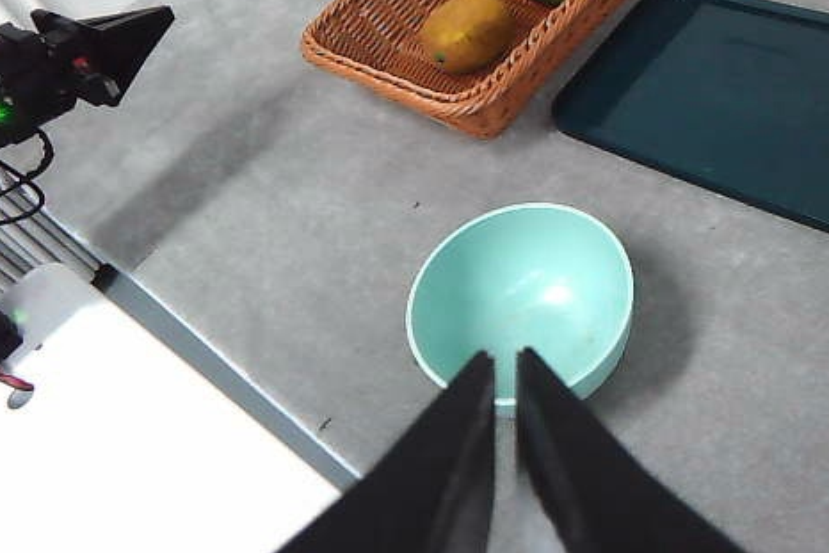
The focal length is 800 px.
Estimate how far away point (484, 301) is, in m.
0.457
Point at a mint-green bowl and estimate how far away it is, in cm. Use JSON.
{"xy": [536, 276], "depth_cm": 46.1}
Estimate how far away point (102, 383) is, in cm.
51.7
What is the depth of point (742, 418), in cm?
39.5
